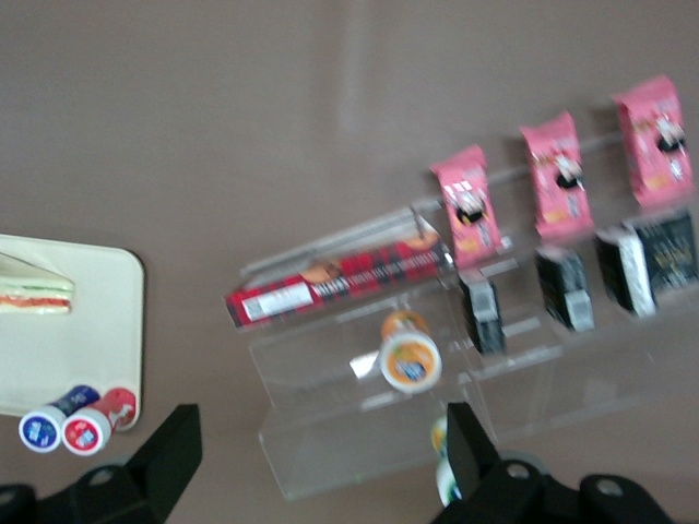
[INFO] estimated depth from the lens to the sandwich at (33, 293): 587 mm
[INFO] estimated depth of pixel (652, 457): 567 mm
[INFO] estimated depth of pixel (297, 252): 553 mm
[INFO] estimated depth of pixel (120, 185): 558 mm
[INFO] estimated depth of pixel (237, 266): 564 mm
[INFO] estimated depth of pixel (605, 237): 411 mm
